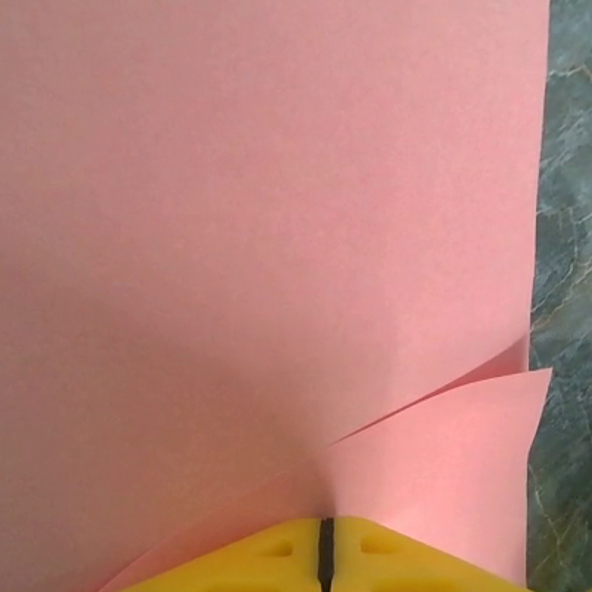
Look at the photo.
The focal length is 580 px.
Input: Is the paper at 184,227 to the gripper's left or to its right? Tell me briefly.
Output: The paper at 184,227? left.
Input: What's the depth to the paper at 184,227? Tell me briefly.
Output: Depth: 0.066 meters.
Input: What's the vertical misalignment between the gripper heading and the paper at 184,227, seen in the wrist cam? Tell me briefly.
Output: Jog 0.054 meters up.
